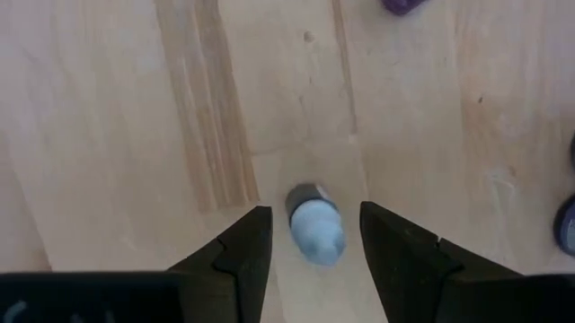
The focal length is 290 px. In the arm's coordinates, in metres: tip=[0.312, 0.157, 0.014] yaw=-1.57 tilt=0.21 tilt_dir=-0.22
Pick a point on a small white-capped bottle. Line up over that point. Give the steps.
Small white-capped bottle: at (315, 223)
Going straight down, the gripper lands at: (317, 210)
Offset right in the image ≈ -0.004 m
Offset up in the image ≈ 0.003 m
Image right, in the arm's axes = (cos(yaw), sin(yaw)) = (cos(-1.57), sin(-1.57)) = (0.001, -1.000)
Image up, in the arm's axes = (-sin(yaw), cos(yaw)) = (1.000, 0.001)
Move = offset right × image right + offset up × image up = -0.004 × (0.001, -1.000) + 0.003 × (1.000, 0.001) = (0.003, 0.004) m
Goal = tip + move = (0.312, 0.157) + (0.003, 0.004) = (0.315, 0.161) m
Length of the move = √(0.003² + 0.004²) = 0.005 m
Lined up to begin with (within 0.02 m)? 0.005 < 0.02, so yes
